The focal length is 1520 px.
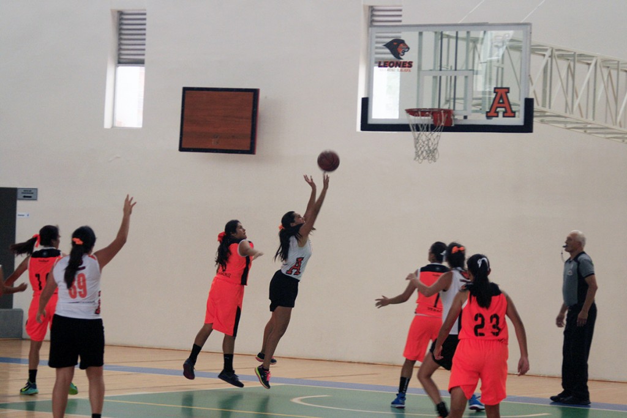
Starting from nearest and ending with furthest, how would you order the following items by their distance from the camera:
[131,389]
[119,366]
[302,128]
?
[131,389] < [119,366] < [302,128]

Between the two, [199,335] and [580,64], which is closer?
[199,335]

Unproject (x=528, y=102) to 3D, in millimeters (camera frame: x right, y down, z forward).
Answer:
(2139, -1062, 15183)

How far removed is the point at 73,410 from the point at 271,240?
910 cm

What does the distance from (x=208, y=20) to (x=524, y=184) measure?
5.36 meters

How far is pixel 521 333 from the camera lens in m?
9.51

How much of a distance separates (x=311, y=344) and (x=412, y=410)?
24.1 ft

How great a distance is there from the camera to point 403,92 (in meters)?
15.9

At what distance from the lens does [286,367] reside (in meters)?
18.7

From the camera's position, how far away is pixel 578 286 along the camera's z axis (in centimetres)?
1542

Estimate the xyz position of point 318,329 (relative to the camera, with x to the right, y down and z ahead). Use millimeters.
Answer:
(61, 1609, 20328)

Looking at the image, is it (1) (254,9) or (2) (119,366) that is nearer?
(2) (119,366)

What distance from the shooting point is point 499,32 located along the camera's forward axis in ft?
50.3

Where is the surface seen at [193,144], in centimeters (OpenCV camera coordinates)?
(-166, -90, 2109)

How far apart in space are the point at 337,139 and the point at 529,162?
9.01ft

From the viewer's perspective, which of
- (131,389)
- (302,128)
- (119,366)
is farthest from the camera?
(302,128)

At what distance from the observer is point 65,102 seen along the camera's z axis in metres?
22.4

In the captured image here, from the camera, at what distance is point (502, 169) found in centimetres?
1928

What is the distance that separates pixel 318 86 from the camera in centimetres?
2068

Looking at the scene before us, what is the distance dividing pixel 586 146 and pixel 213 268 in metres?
5.61

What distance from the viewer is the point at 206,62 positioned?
847 inches

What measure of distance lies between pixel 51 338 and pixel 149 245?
1212 cm
